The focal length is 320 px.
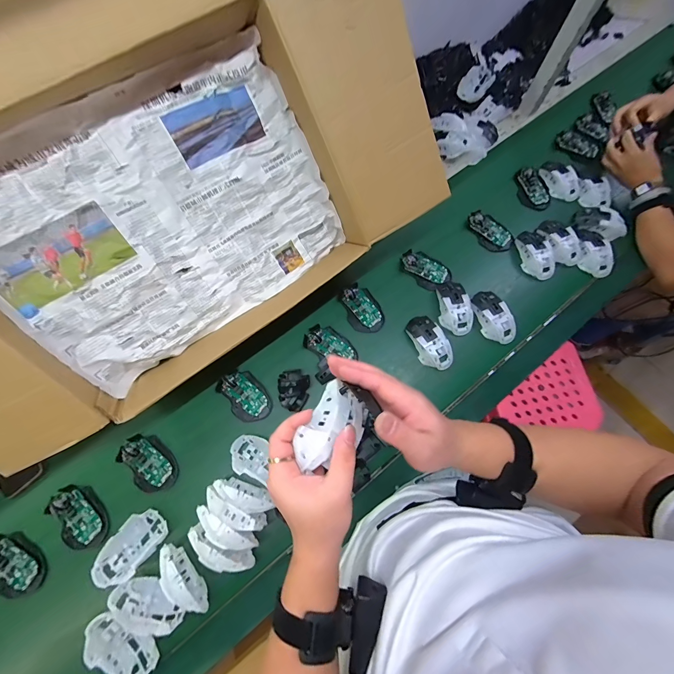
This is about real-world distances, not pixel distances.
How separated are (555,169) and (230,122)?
732 mm

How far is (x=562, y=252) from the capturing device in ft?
2.254

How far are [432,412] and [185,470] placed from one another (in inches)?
19.29

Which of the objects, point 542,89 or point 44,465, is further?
point 542,89

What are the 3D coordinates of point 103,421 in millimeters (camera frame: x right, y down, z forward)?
(-340, 123, 462)

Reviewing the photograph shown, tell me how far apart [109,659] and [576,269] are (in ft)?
3.587

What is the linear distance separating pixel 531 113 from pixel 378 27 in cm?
63.4

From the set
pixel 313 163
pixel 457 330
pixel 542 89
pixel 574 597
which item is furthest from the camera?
pixel 542 89

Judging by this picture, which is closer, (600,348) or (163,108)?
(163,108)

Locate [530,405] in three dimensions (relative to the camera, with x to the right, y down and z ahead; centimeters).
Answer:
(53.5, 18.9, 87.8)

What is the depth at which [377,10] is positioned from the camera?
417mm

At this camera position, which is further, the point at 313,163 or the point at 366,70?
the point at 313,163

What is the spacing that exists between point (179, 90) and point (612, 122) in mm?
969

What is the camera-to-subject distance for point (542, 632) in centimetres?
20.4

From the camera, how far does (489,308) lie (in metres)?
0.637

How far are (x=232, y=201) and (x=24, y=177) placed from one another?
25.8 cm

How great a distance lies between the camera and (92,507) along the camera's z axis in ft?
1.834

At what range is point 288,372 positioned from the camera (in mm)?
631

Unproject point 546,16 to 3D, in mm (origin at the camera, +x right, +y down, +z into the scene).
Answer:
(625, -954, 947)

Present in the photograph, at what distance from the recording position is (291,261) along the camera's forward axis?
599mm

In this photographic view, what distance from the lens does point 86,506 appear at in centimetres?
55.8

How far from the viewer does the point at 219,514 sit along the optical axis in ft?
1.662

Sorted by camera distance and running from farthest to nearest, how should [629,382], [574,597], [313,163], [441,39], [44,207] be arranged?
1. [629,382]
2. [441,39]
3. [313,163]
4. [44,207]
5. [574,597]
